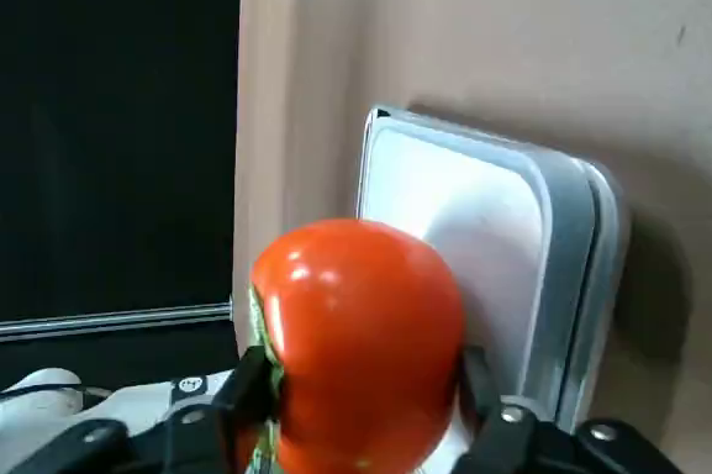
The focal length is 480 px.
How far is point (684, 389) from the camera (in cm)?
13.1
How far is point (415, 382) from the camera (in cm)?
13.3
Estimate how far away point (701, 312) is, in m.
0.127
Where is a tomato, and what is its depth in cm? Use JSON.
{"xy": [354, 346], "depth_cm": 12.8}
